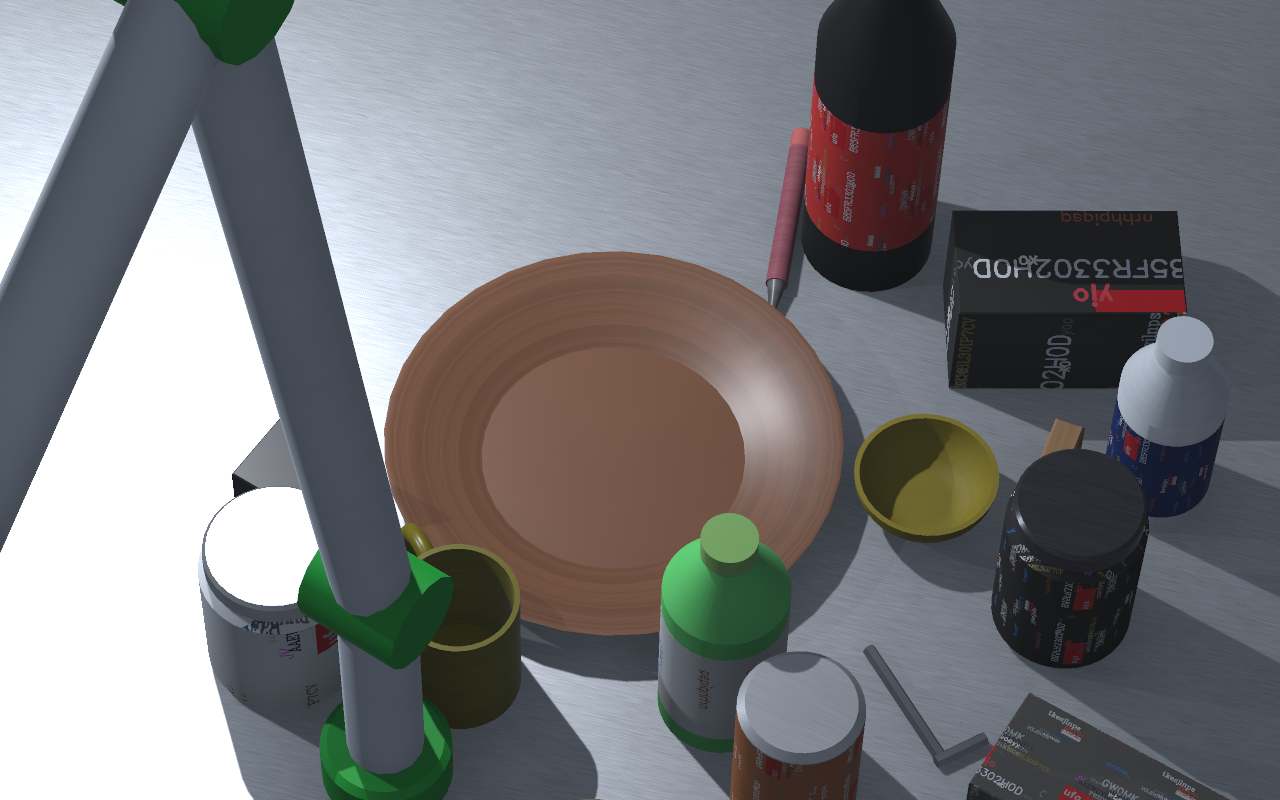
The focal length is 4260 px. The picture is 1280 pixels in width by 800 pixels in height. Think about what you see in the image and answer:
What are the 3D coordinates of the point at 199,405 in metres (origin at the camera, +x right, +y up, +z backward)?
(-0.249, -0.003, -2.406)

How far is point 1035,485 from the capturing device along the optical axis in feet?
7.378

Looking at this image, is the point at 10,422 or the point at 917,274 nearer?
the point at 10,422

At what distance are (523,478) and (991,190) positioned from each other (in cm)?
34.1

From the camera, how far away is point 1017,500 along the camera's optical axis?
7.362 ft

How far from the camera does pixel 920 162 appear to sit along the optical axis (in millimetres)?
2366

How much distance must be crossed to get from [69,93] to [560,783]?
1.802 ft

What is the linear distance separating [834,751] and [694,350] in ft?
1.141

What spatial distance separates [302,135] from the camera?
251.3 centimetres

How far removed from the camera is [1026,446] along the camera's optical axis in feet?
7.871

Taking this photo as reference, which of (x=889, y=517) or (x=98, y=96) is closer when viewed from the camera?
(x=98, y=96)

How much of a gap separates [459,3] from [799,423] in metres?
0.370

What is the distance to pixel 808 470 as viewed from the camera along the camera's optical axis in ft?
7.769

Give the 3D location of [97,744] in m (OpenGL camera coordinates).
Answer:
(-0.291, -0.185, -2.283)

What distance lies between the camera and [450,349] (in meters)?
2.409

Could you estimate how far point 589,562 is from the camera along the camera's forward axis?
2.347m

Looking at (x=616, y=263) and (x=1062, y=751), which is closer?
(x=1062, y=751)
